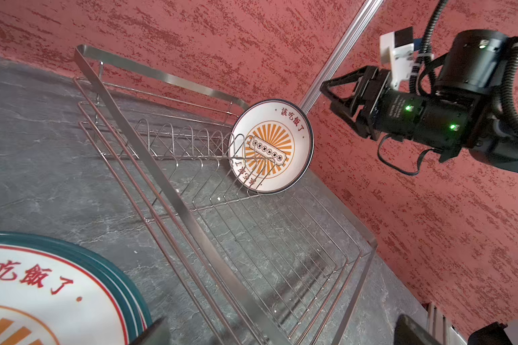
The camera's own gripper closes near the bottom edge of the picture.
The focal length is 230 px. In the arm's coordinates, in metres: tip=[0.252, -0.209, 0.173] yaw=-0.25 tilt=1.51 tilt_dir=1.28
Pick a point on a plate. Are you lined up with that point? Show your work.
Plate: pixel (272, 138)
Going straight down, the gripper lands: below the picture
Offset right in the picture ≈ 0.014 m
Offset up in the picture ≈ 0.398 m
Picture right, in the arm's axes = (cos(yaw), sin(yaw)) = (cos(-0.25), sin(-0.25)) = (0.969, -0.247)
Picture up, in the arm's axes = (-sin(yaw), cos(yaw)) = (0.247, 0.969)
Move = offset right × picture right + offset up × picture up = 0.014 × (0.969, -0.247) + 0.398 × (0.247, 0.969) = (0.112, 0.382) m
Target = tip + move = (0.252, -0.209) + (0.112, 0.382) = (0.364, 0.173) m
Length of the move = √(0.112² + 0.382²) = 0.398 m
Lined up (within 0.02 m)? 0.398 ≥ 0.02, so no
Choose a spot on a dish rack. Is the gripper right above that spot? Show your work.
Dish rack: pixel (270, 259)
Going straight down, the gripper lands: below the picture
Offset right in the picture ≈ 0.088 m
Offset up in the picture ≈ 0.218 m
Picture right, in the arm's axes = (cos(yaw), sin(yaw)) = (cos(-0.25), sin(-0.25)) = (0.969, -0.247)
Picture up, in the arm's axes = (-sin(yaw), cos(yaw)) = (0.247, 0.969)
Move = offset right × picture right + offset up × picture up = 0.088 × (0.969, -0.247) + 0.218 × (0.247, 0.969) = (0.139, 0.190) m
Target = tip + move = (0.252, -0.209) + (0.139, 0.190) = (0.391, -0.019) m
Length of the move = √(0.139² + 0.190²) = 0.235 m
Lined up (within 0.02 m)? 0.235 ≥ 0.02, so no
